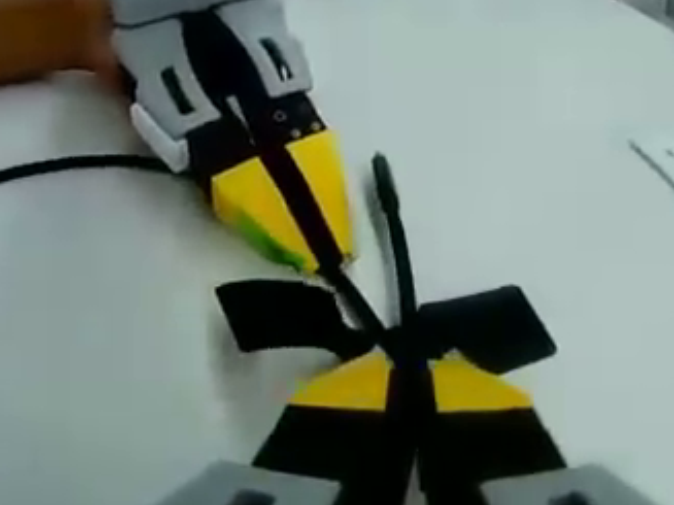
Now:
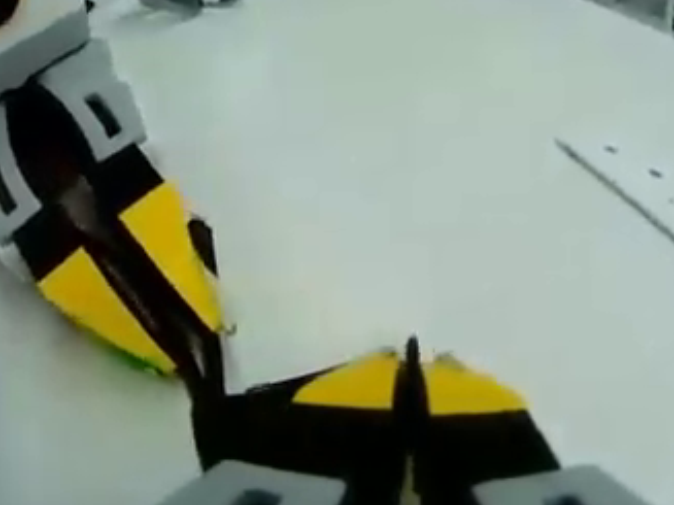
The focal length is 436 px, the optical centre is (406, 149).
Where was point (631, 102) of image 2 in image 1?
out of view
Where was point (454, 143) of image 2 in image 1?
[548, 130]
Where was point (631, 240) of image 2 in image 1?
out of view
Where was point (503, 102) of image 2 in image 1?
[582, 100]
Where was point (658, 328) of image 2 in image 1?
out of view
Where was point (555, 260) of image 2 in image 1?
[633, 233]
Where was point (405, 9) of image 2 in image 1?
[483, 2]
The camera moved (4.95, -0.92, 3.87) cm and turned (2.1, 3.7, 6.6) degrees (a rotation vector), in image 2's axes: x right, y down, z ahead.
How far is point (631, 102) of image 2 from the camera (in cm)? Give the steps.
In image 1: out of view, so can't triangulate
Depth ≈ 36.9 cm
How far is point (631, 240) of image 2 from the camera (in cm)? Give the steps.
In image 1: out of view, so can't triangulate
Depth ≈ 19.7 cm
